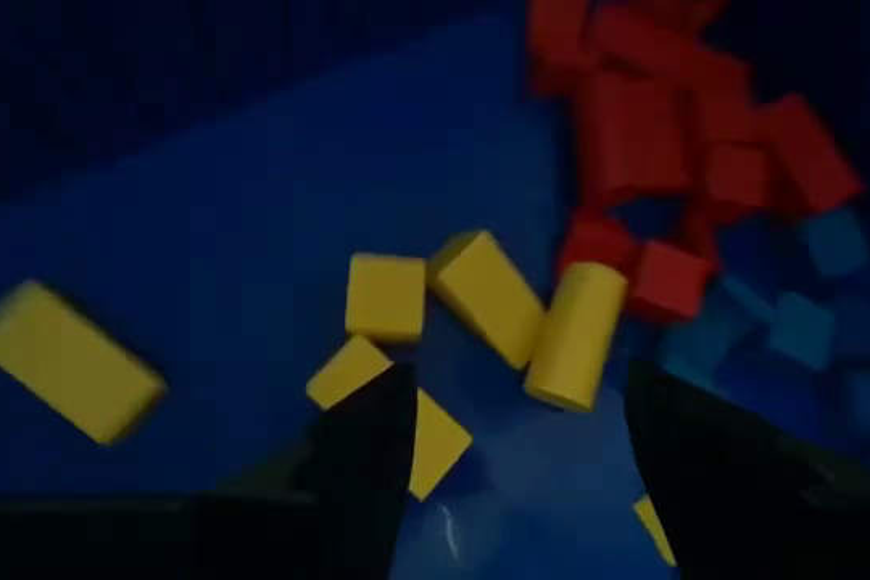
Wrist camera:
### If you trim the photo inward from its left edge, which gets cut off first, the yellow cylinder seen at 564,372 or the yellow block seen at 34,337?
the yellow block

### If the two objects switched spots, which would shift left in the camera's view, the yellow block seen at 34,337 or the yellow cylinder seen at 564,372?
the yellow cylinder

